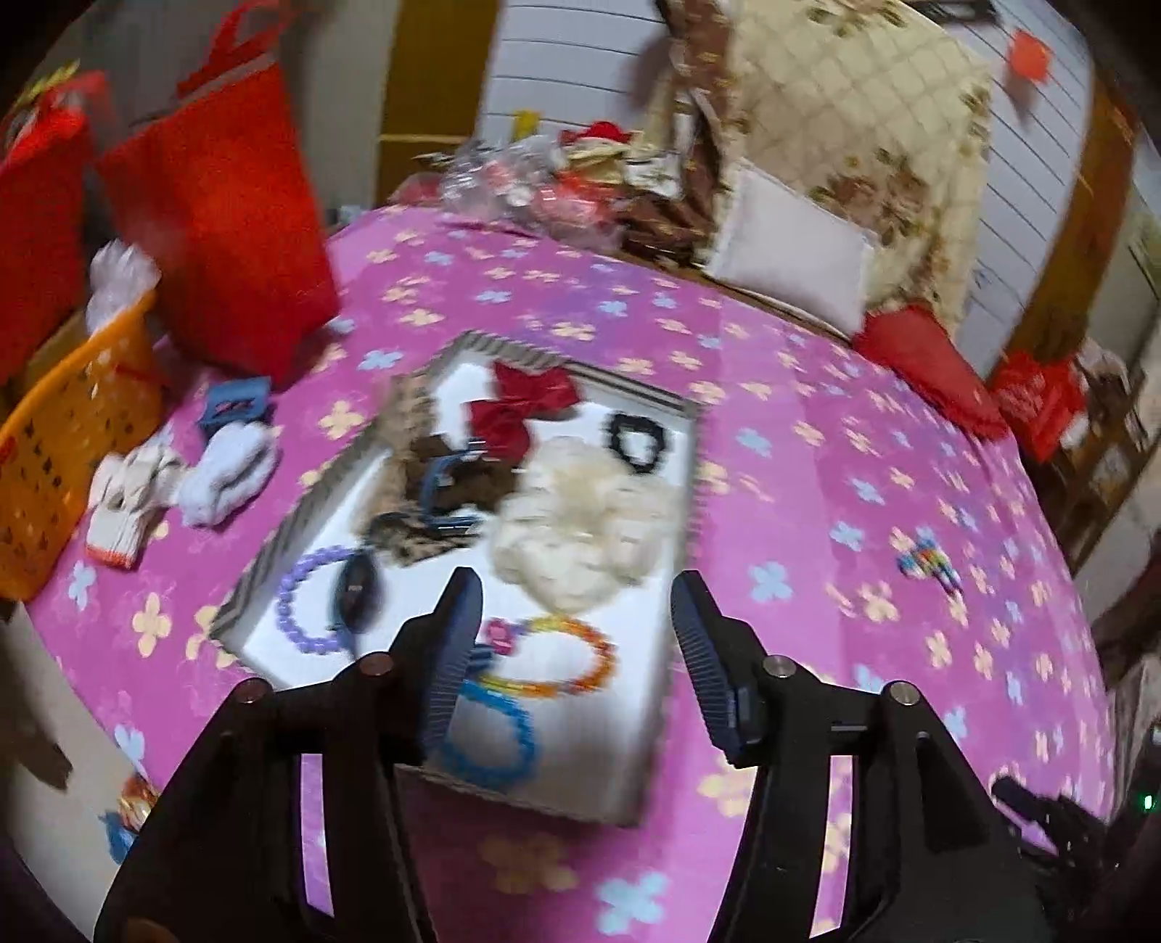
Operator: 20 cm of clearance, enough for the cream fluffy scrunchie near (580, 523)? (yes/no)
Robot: yes
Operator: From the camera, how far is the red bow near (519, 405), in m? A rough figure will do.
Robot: The red bow near (519, 405) sits about 0.35 m away.
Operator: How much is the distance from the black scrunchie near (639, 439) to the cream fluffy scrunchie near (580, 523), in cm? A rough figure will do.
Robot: Around 13 cm.
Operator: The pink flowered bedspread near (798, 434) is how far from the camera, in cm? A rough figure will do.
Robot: Close to 45 cm.
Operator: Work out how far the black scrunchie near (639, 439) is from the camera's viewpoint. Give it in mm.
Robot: Its depth is about 370 mm.
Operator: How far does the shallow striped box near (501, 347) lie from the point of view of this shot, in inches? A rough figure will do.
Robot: 15 in or so.
